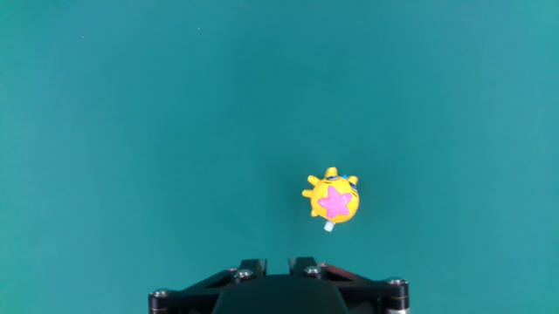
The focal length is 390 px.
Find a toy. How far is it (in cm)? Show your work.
Pixel: (333, 195)
Edges: (324, 174), (345, 221)
Apparent size = √((345 − 324)² + (221 − 174)²) = 51 px
Actual size ≈ 5.5 cm
Depth = focal length × actual size ÷ apparent size = 390 × 5.5 ÷ 51 = 42.1 cm
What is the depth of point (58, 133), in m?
0.447
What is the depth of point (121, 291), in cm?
45.0
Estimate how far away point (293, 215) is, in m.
0.439
